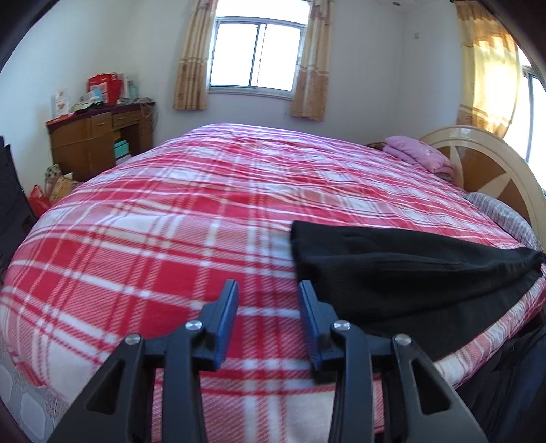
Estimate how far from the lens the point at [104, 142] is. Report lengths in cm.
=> 113
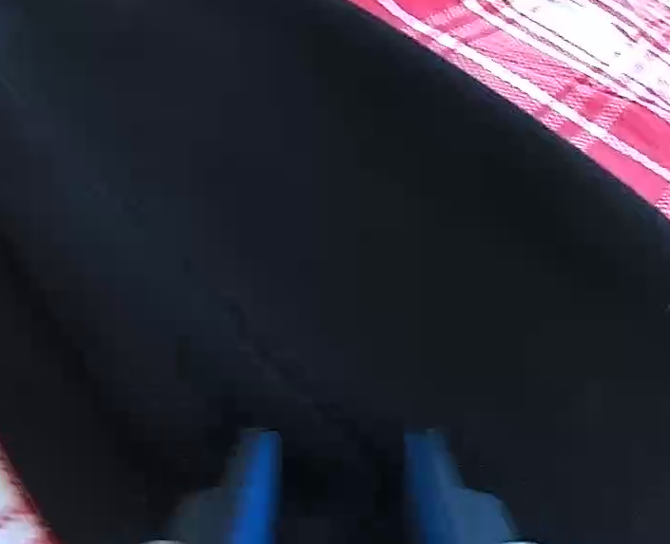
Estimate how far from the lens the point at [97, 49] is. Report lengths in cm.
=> 18
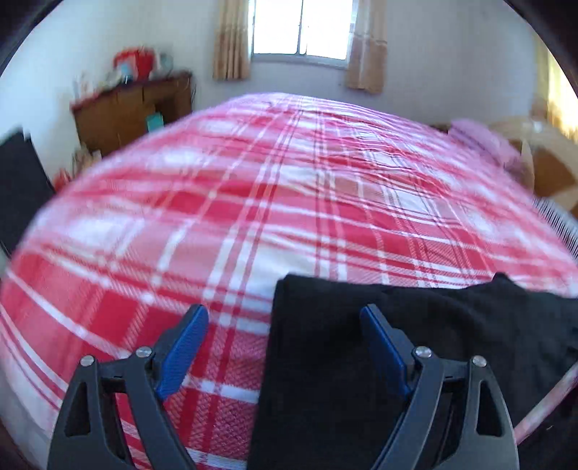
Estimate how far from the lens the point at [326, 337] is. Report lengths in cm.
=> 10
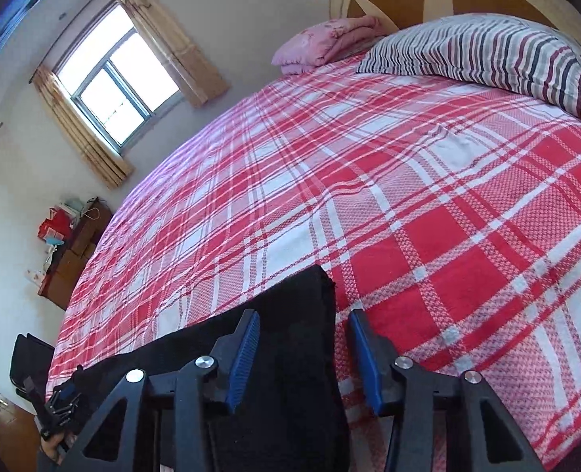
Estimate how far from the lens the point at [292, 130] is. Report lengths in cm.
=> 45
